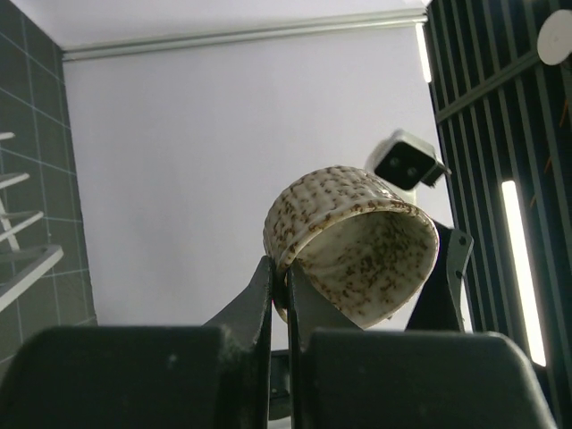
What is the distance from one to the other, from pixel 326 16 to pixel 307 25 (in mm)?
55

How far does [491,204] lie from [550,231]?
48.0 cm

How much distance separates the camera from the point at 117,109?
88.1cm

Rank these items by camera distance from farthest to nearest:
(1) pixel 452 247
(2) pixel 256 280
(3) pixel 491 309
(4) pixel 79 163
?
1. (3) pixel 491 309
2. (4) pixel 79 163
3. (1) pixel 452 247
4. (2) pixel 256 280

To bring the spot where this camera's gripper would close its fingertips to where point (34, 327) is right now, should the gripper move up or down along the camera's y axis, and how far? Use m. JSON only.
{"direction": "down", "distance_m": 0.167}

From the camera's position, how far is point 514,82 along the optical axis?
2.012 metres

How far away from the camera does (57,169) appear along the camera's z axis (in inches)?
28.59

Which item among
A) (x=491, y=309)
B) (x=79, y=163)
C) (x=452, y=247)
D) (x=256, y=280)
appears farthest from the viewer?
(x=491, y=309)

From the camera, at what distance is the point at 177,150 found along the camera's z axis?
893 millimetres

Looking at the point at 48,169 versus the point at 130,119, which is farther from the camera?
the point at 130,119

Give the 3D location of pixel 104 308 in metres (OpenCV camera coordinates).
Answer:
(-0.454, 0.229, 0.865)

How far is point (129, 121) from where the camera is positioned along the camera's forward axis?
883 mm

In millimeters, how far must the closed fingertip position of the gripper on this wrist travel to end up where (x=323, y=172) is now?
42

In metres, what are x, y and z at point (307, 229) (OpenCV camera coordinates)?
(0.007, 0.005, 0.125)

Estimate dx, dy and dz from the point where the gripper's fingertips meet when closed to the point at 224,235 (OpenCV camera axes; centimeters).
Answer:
(-15.5, 3.0, 74.9)

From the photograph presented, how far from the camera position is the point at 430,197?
2.993 feet

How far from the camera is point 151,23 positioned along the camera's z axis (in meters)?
0.822

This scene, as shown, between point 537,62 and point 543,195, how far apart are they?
27.60 inches

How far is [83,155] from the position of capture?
0.849 meters

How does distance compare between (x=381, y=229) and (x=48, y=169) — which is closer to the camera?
(x=381, y=229)

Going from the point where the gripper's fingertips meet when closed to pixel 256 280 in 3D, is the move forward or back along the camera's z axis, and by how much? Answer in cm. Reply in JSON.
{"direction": "back", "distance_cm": 4.0}

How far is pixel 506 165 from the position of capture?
2231 mm

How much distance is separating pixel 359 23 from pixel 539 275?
76.86 inches

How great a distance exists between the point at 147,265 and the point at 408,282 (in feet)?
2.723

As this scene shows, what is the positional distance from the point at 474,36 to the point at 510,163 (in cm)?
86.0

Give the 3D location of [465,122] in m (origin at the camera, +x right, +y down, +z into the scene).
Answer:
(1.303, -0.684, 2.544)

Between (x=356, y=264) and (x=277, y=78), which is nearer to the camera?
(x=356, y=264)
